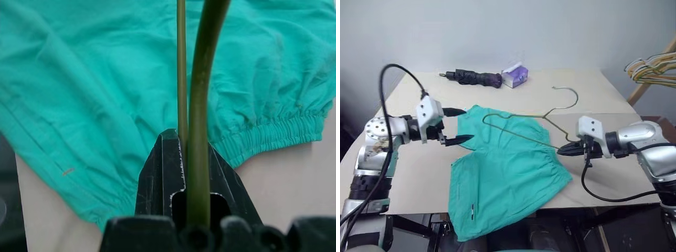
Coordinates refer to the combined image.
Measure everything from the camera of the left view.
- Tell me how far into the scene the point at [31, 154] sits, measured from the camera. Measure in inches. No need to be exact. Don't use digits.
- Six inches
- Find the distance between the point at [214, 168] and the camera. Measure in inches. No need to be exact. Don't use digits.
- Three inches
- What's the length of the vector from the point at [100, 82] to the point at [155, 163]? Measure in inches. No need to be exact. Don't use digits.
- Five inches
- What's nearer the camera in this picture, the point at [155, 163] or the point at [136, 47]?
- The point at [155, 163]
- How far does the point at [157, 169] lie from the point of view of this shot? Measure in inches. No need to be exact. Don't use digits.
- Three inches
- From the camera's point of view, is the point at [146, 187] or the point at [100, 82] farther away?
- The point at [100, 82]
